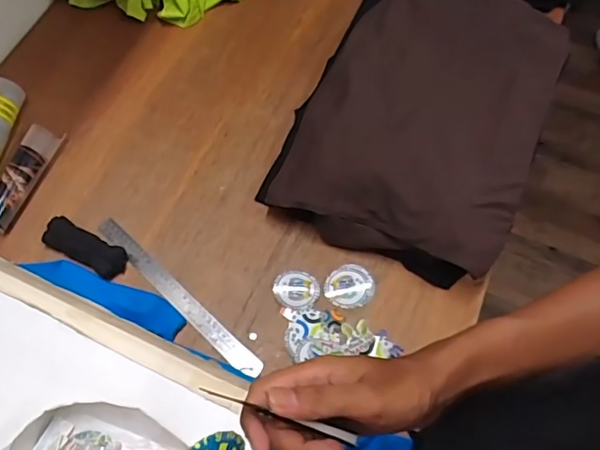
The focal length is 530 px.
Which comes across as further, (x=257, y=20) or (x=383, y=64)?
(x=257, y=20)

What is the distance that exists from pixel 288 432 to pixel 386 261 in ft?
1.526

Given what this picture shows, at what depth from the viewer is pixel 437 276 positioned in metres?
0.766

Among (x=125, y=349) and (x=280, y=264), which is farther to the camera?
(x=280, y=264)

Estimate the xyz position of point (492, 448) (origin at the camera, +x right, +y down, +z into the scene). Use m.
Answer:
(0.144, 0.169, 0.408)

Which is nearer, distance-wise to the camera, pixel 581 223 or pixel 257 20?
pixel 257 20

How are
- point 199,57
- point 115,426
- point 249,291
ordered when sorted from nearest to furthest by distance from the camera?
1. point 115,426
2. point 249,291
3. point 199,57

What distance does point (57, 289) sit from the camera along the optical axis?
23.07 inches

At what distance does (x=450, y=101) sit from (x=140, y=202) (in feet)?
1.675

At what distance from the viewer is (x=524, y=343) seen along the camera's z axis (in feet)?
1.303

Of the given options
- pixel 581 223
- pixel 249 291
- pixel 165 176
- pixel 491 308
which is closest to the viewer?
pixel 249 291

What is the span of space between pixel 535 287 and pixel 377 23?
1.115 metres

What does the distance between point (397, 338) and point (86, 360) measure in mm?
415

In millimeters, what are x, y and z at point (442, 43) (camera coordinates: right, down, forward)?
(226, -289, 861)

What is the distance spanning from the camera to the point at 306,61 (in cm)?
92.2

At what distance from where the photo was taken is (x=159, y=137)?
2.844ft

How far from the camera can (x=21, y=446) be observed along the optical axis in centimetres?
47.1

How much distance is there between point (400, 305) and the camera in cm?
76.6

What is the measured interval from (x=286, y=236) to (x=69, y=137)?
391mm

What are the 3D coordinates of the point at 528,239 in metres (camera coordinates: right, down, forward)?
(0.716, 0.047, 1.717)

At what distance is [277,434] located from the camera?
1.159 feet

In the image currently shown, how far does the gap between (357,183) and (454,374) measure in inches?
15.74

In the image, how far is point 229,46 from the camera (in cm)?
94.2
